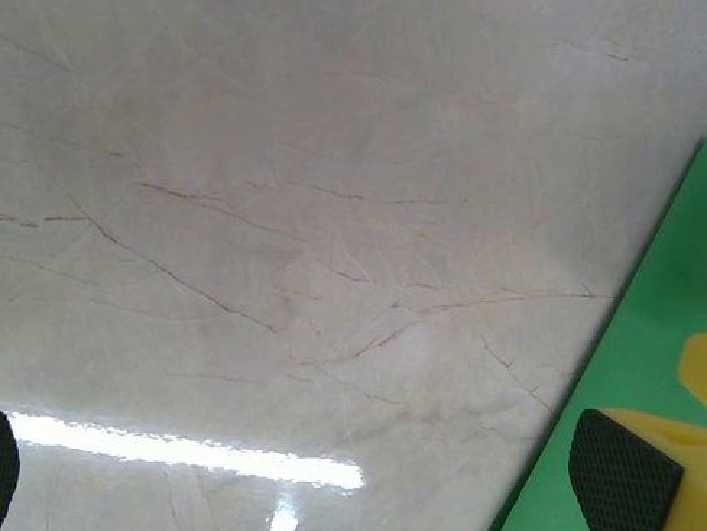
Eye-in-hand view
The forward distance from the fingertips along the tool axis to the green paper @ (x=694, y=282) is 4.4 in.
